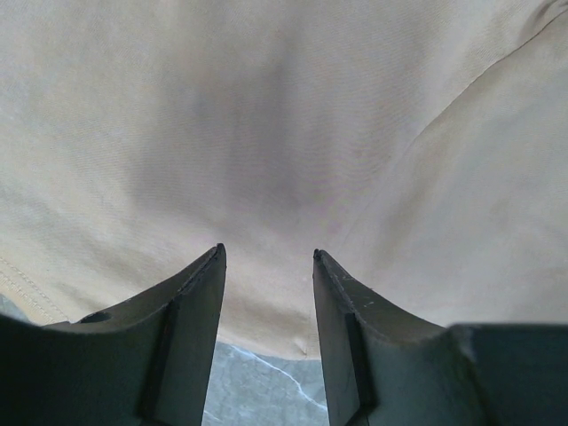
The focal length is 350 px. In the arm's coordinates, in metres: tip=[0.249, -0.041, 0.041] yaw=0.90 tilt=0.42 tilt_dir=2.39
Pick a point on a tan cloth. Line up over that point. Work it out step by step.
Tan cloth: pixel (389, 135)
Spot straight below the gripper: (269, 218)
Offset right in the image ≈ 0.056 m
Offset up in the image ≈ 0.043 m
Image right, in the arm's axes = (cos(yaw), sin(yaw)) = (cos(0.90), sin(0.90)) = (0.622, 0.783)
Image up, in the arm's axes = (-sin(yaw), cos(yaw)) = (-0.783, 0.622)
Move = offset right · image right + offset up · image up = 0.056 · (0.622, 0.783) + 0.043 · (-0.783, 0.622) = (0.001, 0.071) m
Goal = tip + move = (0.249, -0.041) + (0.001, 0.071) = (0.250, 0.030) m
Distance to move = √(0.001² + 0.071²) = 0.071 m
Lined up already (within 0.02 m)? 0.071 ≥ 0.02, so no
